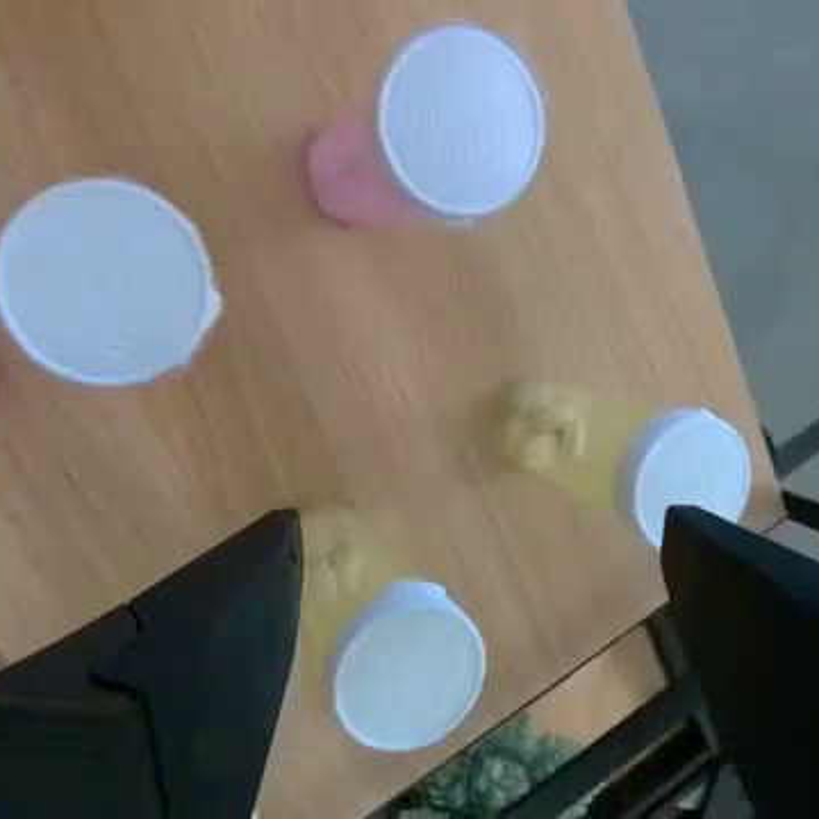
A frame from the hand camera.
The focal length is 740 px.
Q: The white cap at [108, 305]: how wide?
A: 26mm
Q: Where along the depth axis is the white cap at [108, 305], counting from the camera?
A: 94mm
